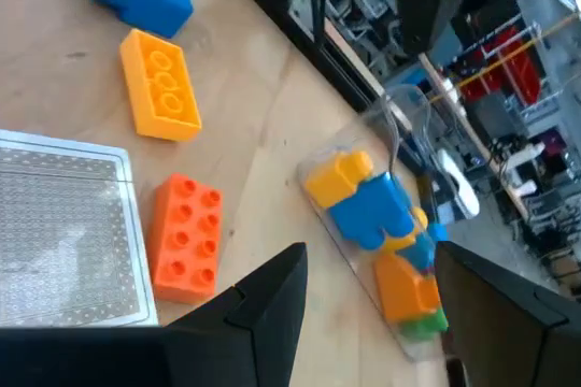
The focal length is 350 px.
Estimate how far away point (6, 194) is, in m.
0.130
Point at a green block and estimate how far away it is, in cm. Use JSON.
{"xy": [419, 329], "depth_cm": 33.2}
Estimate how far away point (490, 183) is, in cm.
319.9
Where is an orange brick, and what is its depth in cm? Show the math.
Pixel: (182, 246)
Opposite edges: (178, 301), (188, 179)
Apparent span = √((188 − 178)² + (301 − 179)²) = 122 px
Physical span ≈ 6.6 cm
Depth = focal length × physical span / apparent span = 350 × 6.6 / 122 = 18.9 cm
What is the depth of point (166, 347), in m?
0.035
